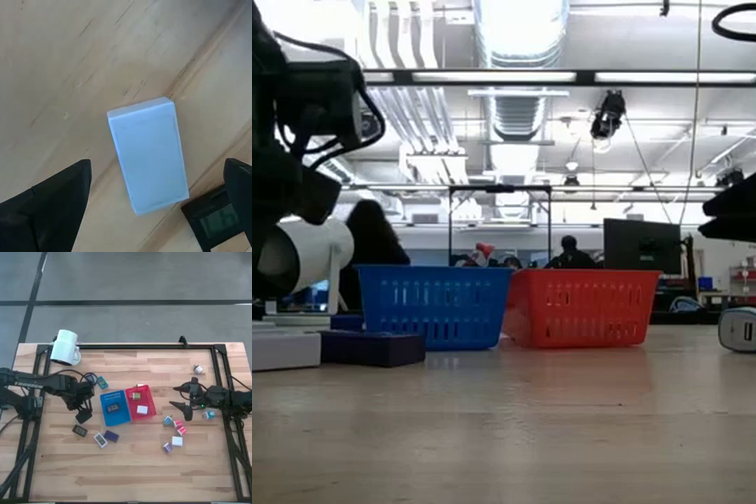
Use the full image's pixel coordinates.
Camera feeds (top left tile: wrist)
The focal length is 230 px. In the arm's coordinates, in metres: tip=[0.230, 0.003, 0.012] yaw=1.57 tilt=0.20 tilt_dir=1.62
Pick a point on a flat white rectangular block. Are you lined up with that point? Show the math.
Flat white rectangular block: pixel (148, 162)
Going straight down, the gripper lands at: (153, 158)
Error right in the picture ~ -0.004 m
Error up in the picture ~ -0.002 m
Picture right, in the arm's axes = (cos(yaw), sin(yaw)) = (cos(1.57), sin(1.57)) = (0.001, 1.000)
Picture up, in the arm's axes = (-sin(yaw), cos(yaw)) = (-1.000, 0.001)
Move = error right * picture right + error up * picture up = -0.004 * (0.001, 1.000) + (-0.002) * (-1.000, 0.001) = (0.002, -0.004) m
Target = tip + move = (0.230, 0.003) + (0.002, -0.004) = (0.232, -0.001) m
Length of the move = sqrt(0.002**2 + (-0.004)**2) = 0.004 m
Lined up (within 0.02 m)? 0.004 < 0.02, so yes
